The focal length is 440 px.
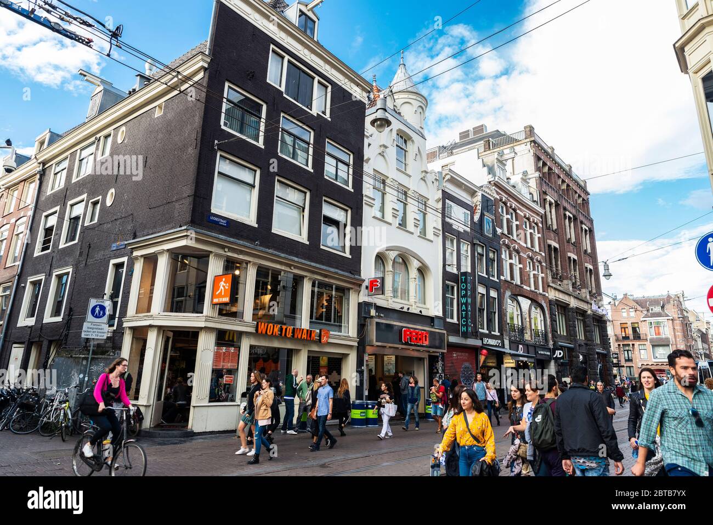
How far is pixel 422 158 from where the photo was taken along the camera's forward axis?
25938 millimetres

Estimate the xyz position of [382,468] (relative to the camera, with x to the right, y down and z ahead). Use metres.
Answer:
(0.52, 4.22, 9.03)

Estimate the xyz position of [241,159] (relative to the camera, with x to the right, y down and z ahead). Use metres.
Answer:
(-4.30, -3.84, 16.38)

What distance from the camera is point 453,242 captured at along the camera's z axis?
27.6 m

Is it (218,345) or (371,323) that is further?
(371,323)

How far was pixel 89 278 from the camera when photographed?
18.2m

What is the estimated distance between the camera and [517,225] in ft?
116

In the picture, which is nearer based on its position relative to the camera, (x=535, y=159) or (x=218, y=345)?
(x=218, y=345)

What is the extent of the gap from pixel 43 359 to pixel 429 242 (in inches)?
776

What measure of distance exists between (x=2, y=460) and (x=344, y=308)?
42.1ft

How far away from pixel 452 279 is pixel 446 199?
198 inches

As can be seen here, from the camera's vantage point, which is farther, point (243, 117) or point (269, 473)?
point (243, 117)

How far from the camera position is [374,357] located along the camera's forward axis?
21.8 metres

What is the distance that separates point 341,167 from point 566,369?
95.0 feet

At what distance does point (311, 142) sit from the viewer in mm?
19531

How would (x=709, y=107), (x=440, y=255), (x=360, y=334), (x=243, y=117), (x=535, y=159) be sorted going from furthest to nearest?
1. (x=535, y=159)
2. (x=440, y=255)
3. (x=360, y=334)
4. (x=243, y=117)
5. (x=709, y=107)

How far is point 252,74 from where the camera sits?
17188 millimetres

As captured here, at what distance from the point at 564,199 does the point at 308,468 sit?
43399 millimetres

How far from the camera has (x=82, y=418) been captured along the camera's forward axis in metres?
12.5

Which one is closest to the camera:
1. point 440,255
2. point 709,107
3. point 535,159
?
point 709,107

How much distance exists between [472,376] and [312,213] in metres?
14.7

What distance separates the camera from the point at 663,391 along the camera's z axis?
174 inches
